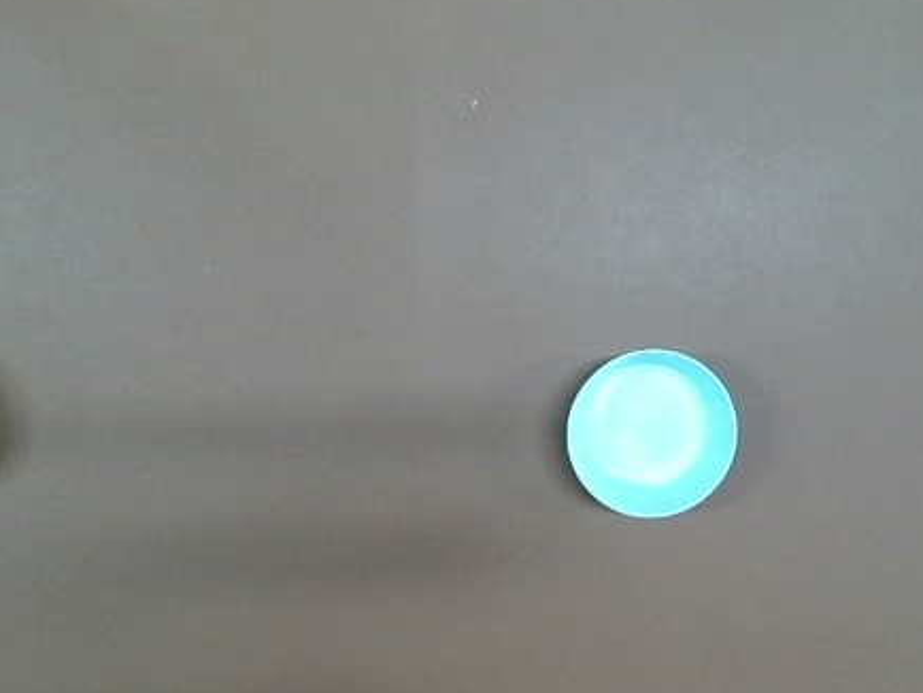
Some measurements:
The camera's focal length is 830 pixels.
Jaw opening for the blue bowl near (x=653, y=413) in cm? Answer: 12.0 centimetres
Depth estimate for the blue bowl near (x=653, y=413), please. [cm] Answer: 60.8 centimetres
